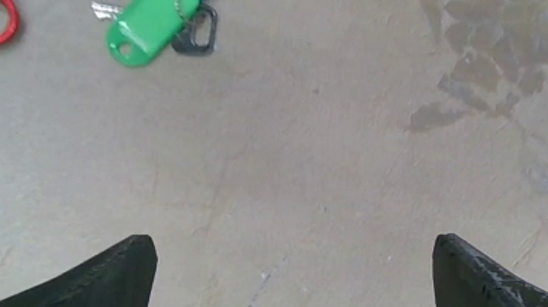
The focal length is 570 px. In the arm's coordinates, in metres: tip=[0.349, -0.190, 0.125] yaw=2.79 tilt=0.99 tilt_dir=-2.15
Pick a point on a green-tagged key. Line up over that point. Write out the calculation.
Green-tagged key: pixel (144, 28)
Spot straight below the gripper: (219, 238)
Offset right in the image ≈ -0.036 m
Offset up in the image ≈ 0.090 m
Image right, in the arm's axes = (cos(yaw), sin(yaw)) = (cos(2.79), sin(2.79)) = (-0.939, 0.344)
Image up, in the arm's axes = (-sin(yaw), cos(yaw)) = (-0.344, -0.939)
Move = offset right · image right + offset up · image up = -0.036 · (-0.939, 0.344) + 0.090 · (-0.344, -0.939) = (0.003, -0.097) m
New position = tip + move = (0.349, -0.190) + (0.003, -0.097) = (0.352, -0.287) m
Distance to move = √(0.003² + (-0.097)²) = 0.097 m
Lined up before the move (within 0.02 m)? 0.097 ≥ 0.02, so no
